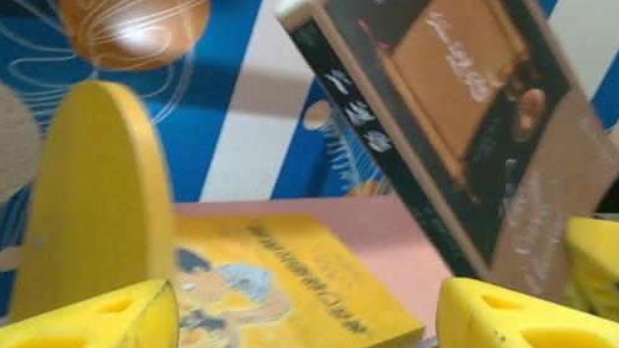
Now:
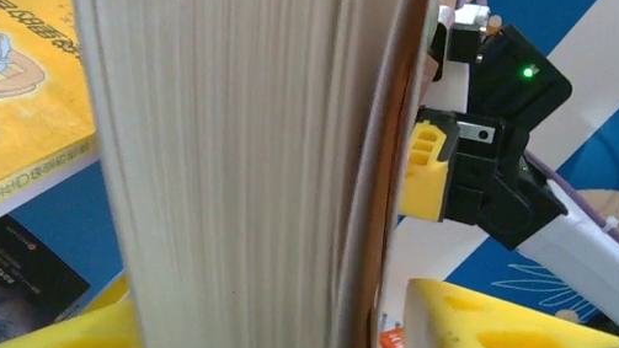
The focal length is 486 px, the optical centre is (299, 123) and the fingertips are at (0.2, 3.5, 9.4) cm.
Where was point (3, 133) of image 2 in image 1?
out of view
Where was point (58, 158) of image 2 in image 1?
out of view
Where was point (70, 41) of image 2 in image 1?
[316, 280]
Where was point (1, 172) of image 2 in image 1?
out of view
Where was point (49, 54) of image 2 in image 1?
[297, 290]
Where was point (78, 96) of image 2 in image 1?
[310, 328]
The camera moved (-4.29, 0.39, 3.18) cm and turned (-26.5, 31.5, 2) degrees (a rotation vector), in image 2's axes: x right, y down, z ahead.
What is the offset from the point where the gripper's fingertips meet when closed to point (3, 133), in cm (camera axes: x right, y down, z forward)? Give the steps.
In image 1: out of view, so can't triangulate
Estimated depth ≈ 21.0 cm
Right of the camera ≈ -13.0 cm
Down from the camera ≈ 0.4 cm
From the fingertips = (right, down, depth) - fingertips = (-13.0, 0.4, 21.0) - (0.2, 3.5, 9.4) = (-13.2, -3.1, 11.6) cm
Between the fingers? no
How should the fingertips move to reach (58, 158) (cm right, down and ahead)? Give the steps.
In image 1: out of view, so can't triangulate
Estimated depth ≈ 22.1 cm
Right of the camera = (x - centre x) * depth / focal length = (58 - 299) * 22.1 / 486 = -11.0 cm
Down from the camera = (y - centre y) * depth / focal length = (158 - 123) * 22.1 / 486 = 1.6 cm
From the fingertips = (right, down, depth) - fingertips = (-11.0, 1.6, 22.1) - (0.2, 3.5, 9.4) = (-11.2, -1.9, 12.7) cm
Between the fingers? no
